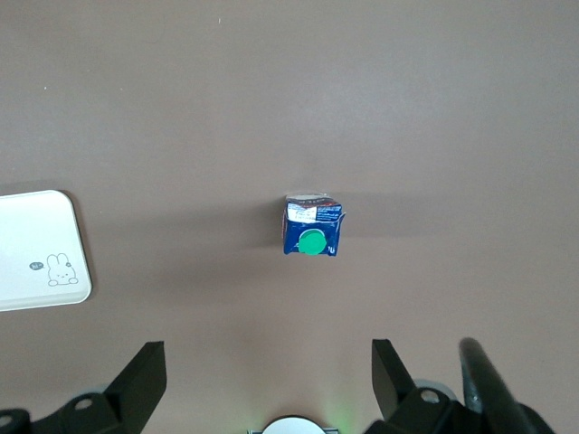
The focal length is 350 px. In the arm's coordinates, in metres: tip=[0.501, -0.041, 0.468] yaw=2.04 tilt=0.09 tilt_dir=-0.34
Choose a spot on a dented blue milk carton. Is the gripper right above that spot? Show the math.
Dented blue milk carton: pixel (312, 216)
Going straight down, the gripper lands at: (295, 228)
Offset right in the picture ≈ 0.021 m
Offset up in the picture ≈ 0.014 m
Picture right, in the arm's axes = (cos(yaw), sin(yaw)) = (cos(2.04), sin(2.04)) = (-0.452, 0.892)
Picture up, in the arm's axes = (-sin(yaw), cos(yaw)) = (-0.892, -0.452)
Move = offset right × picture right + offset up × picture up = 0.021 × (-0.452, 0.892) + 0.014 × (-0.892, -0.452) = (-0.022, 0.012) m
New position = tip + move = (0.501, -0.041) + (-0.022, 0.012) = (0.479, -0.029) m
Length of the move = √((-0.022)² + 0.012²) = 0.025 m
Lined up (within 0.02 m)? 0.025 ≥ 0.02, so no
